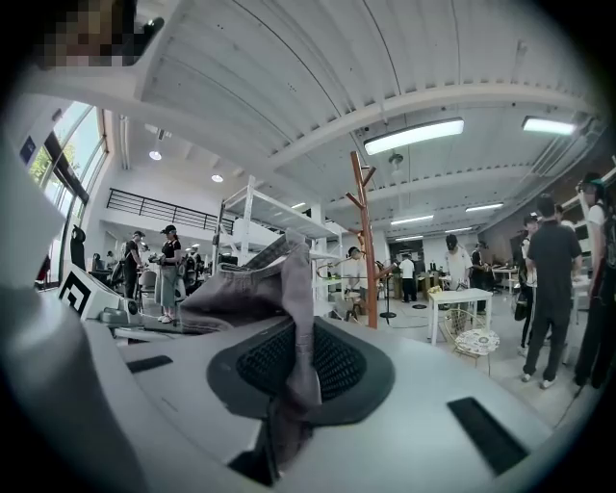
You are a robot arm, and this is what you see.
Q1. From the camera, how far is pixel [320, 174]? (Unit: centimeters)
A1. Around 256.1 centimeters

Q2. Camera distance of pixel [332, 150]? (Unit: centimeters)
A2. Around 196.8 centimeters

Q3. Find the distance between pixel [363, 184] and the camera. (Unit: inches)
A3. Around 22.9 inches

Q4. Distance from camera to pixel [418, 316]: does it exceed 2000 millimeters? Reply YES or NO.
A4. YES

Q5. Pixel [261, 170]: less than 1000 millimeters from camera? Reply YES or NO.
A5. NO

